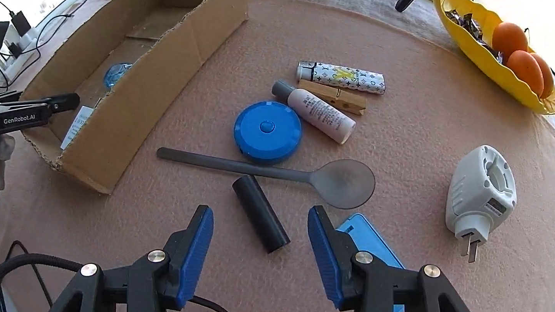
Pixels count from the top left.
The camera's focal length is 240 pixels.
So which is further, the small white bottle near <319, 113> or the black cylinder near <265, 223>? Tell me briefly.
The small white bottle is the farther one.
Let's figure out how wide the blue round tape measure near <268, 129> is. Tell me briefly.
I'd say 0.048 meters.
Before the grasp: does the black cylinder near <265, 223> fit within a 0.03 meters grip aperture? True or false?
true
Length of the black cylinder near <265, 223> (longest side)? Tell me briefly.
It comes to about 0.049 meters.
